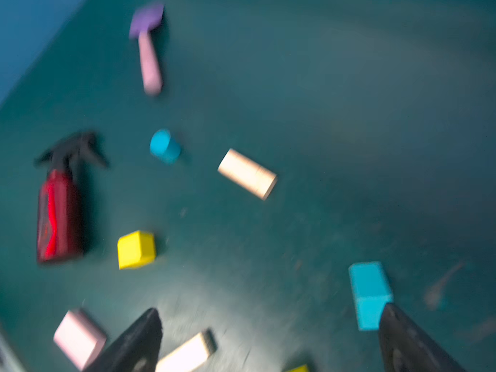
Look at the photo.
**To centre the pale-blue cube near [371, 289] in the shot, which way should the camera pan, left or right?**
Right.

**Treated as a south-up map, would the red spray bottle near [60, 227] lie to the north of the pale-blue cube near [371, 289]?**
No.

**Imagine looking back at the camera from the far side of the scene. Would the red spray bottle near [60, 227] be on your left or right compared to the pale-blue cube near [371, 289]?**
Right.

